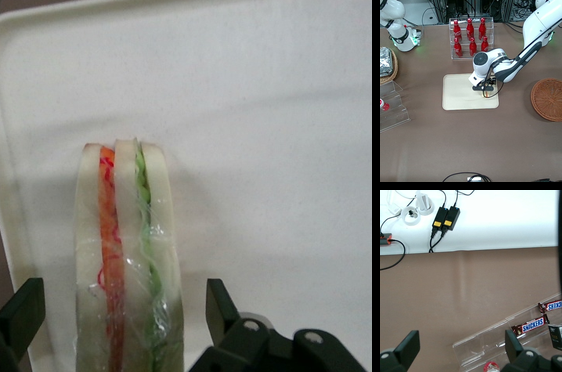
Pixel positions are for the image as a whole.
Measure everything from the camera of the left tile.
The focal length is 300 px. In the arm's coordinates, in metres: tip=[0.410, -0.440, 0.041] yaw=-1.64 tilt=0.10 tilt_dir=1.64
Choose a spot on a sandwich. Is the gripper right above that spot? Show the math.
Sandwich: at (125, 255)
Where the gripper would land: (127, 285)
Error right in the picture ≈ 0.003 m
Error up in the picture ≈ 0.024 m
Picture right, in the arm's axes = (cos(yaw), sin(yaw)) = (cos(-1.64), sin(-1.64)) = (-0.069, -0.998)
Picture up, in the arm's axes = (-sin(yaw), cos(yaw)) = (0.998, -0.069)
Move = error right · picture right + error up · picture up = 0.003 · (-0.069, -0.998) + 0.024 · (0.998, -0.069) = (0.024, -0.005) m
New position = tip + move = (0.410, -0.440) + (0.024, -0.005) = (0.434, -0.445) m
Distance to move = √(0.024² + (-0.005)²) = 0.025 m
Lined up (within 0.02 m)? 0.025 ≥ 0.02, so no
